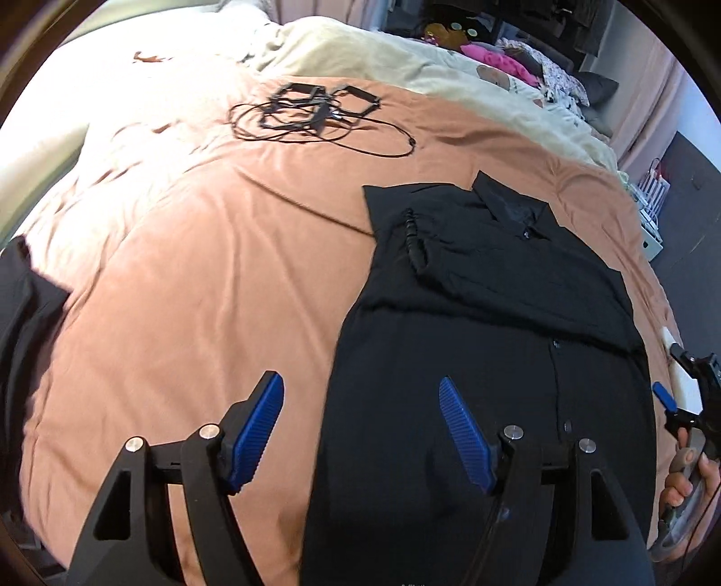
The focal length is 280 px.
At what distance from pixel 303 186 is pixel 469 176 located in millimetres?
315

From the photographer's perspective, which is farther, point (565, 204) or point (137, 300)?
point (565, 204)

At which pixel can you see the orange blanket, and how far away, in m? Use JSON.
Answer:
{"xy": [203, 280], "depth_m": 0.252}

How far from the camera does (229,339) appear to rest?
22.4 centimetres

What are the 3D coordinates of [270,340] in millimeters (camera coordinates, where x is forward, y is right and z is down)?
(232, -77, 30)

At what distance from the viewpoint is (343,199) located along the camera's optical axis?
0.357 m

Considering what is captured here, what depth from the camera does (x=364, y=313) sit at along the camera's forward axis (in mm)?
253

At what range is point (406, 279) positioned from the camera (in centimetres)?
27.1

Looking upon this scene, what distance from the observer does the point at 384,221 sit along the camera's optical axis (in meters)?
0.312

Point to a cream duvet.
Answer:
[405,59]

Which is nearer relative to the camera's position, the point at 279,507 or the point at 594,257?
the point at 279,507

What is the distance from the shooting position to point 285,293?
26.1cm

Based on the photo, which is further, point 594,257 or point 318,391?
point 594,257

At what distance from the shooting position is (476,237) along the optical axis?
31.8cm

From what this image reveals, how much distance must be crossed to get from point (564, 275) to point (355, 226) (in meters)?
0.294

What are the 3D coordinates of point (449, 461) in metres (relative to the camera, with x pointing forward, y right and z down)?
(0.183, 0.071, 0.121)

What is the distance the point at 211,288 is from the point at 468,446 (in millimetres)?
258

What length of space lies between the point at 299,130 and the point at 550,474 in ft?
1.887

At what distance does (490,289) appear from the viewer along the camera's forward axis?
26.9 cm
